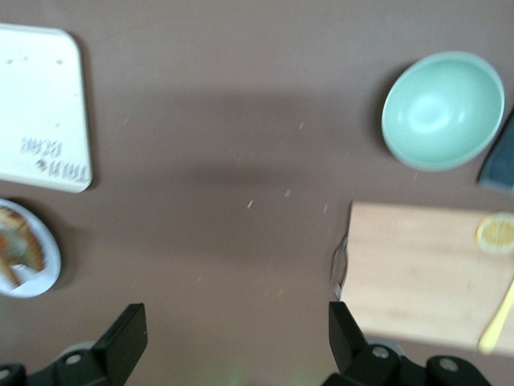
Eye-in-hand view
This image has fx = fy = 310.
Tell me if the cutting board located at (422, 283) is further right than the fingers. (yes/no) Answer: yes
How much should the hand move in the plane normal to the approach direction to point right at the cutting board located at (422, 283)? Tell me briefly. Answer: Shift 275 mm right and 120 mm down.
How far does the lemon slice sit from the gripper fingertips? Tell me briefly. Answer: The lemon slice is 449 mm away.
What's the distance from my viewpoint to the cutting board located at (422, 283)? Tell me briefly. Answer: About 493 mm.
